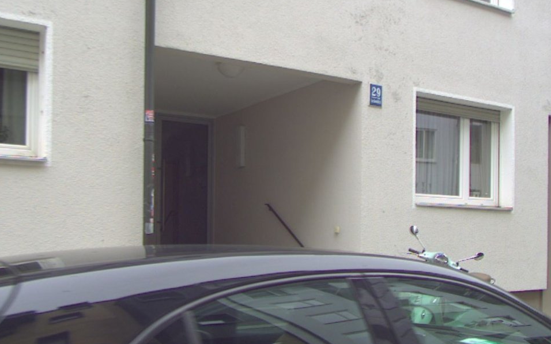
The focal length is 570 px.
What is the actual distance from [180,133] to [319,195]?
15.8 feet

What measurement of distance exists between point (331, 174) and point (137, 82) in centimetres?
293

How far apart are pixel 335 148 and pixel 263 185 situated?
68.8 inches

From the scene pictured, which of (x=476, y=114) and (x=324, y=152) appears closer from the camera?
(x=324, y=152)

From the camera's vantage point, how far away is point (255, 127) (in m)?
9.17

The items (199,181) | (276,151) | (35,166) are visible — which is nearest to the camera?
(35,166)

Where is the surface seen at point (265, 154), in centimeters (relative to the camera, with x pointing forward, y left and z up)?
(888, 16, 26)

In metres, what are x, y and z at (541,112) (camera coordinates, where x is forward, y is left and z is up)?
(9.19, -4.10, 0.87)

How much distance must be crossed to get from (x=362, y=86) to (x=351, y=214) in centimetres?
153

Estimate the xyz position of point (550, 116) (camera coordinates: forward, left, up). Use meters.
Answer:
(9.57, -4.41, 0.84)

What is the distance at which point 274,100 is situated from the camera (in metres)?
8.74

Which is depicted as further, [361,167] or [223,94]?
[223,94]

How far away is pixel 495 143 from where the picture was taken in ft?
28.9

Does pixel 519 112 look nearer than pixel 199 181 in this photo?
Yes

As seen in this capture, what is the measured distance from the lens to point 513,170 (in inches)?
344

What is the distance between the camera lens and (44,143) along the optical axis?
510 cm

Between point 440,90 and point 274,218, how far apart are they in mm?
2898

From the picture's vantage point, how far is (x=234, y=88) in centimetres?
877

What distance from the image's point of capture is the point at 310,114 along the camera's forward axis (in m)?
7.96

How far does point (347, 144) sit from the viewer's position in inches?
284

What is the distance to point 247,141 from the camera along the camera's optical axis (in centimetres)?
941

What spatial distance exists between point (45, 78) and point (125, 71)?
750 millimetres

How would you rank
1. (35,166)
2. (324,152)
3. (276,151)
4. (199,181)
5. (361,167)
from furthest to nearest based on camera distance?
1. (199,181)
2. (276,151)
3. (324,152)
4. (361,167)
5. (35,166)
